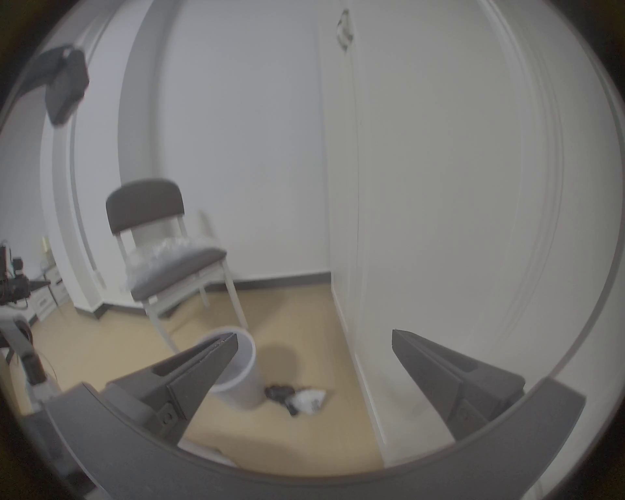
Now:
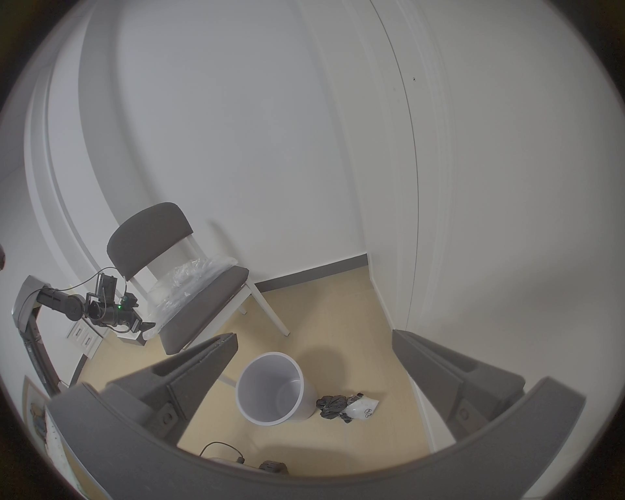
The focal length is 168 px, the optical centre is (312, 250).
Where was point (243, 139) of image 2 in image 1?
[249, 150]
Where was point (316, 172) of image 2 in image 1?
[301, 191]
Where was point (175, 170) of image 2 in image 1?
[185, 158]
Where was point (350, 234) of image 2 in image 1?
[320, 250]
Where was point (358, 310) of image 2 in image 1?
[317, 317]
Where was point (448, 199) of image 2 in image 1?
[372, 187]
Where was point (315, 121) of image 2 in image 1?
[309, 151]
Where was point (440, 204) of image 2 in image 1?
[369, 192]
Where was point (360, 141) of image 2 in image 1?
[335, 166]
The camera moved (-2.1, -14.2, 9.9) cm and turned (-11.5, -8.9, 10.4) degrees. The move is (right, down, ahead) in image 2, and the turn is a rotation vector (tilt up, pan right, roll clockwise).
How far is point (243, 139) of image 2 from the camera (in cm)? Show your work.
In image 1: (249, 150)
Lens distortion: too large to triangulate
Depth by eye ≈ 63.6 cm
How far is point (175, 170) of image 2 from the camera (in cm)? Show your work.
In image 1: (185, 158)
Lens distortion: too large to triangulate
Depth by eye ≈ 66.6 cm
